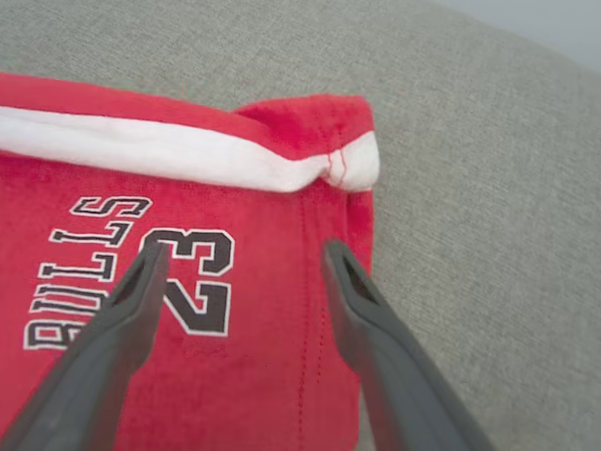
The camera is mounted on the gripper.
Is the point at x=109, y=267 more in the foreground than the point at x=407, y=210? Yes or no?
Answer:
yes
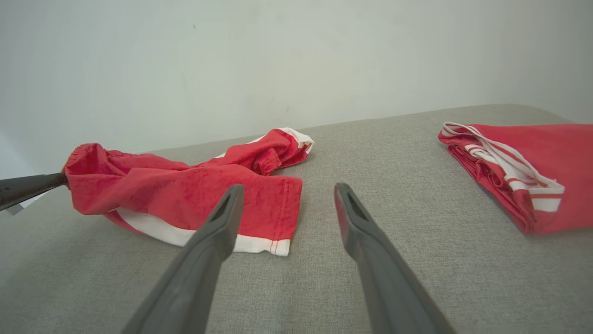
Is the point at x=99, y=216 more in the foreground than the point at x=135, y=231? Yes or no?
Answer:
no
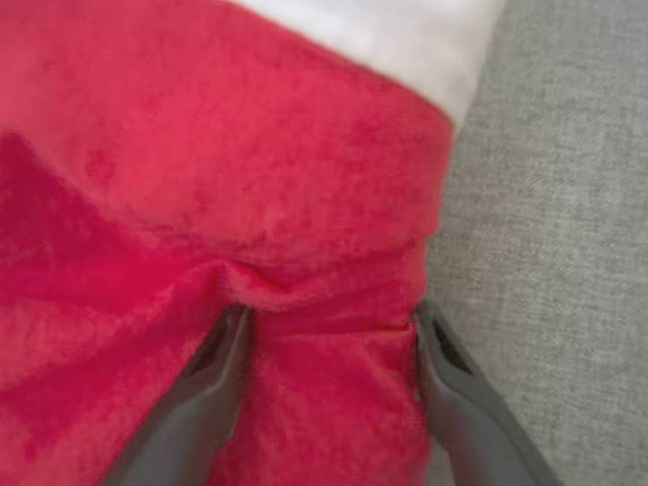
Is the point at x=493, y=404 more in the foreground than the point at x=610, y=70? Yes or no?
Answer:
yes
